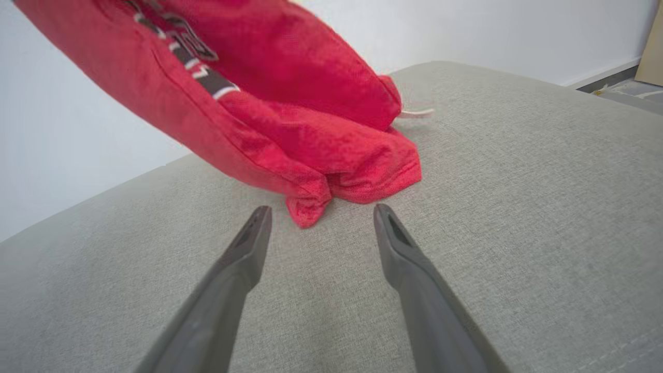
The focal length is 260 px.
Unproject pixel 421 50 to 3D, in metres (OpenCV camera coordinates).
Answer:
(0.224, -0.391, 0.631)

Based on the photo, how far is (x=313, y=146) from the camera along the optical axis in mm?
187

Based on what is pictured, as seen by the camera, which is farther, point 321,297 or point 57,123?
point 57,123

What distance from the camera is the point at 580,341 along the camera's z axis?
0.119m

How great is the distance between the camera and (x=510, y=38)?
0.657 m

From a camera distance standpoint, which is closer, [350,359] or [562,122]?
[350,359]

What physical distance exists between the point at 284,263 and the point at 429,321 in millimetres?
145

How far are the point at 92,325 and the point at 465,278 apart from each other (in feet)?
0.953

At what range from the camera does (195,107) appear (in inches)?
5.90

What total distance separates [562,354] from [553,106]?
0.801 ft

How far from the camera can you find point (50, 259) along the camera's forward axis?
0.291 m

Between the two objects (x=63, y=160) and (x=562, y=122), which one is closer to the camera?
(x=562, y=122)

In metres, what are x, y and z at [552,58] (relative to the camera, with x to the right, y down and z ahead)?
(0.644, -0.431, 0.711)

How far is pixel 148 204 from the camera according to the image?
12.59 inches

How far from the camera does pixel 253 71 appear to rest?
18.2 centimetres

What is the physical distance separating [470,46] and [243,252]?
0.811 m

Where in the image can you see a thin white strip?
[416, 114]

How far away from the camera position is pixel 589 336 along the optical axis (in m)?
0.119
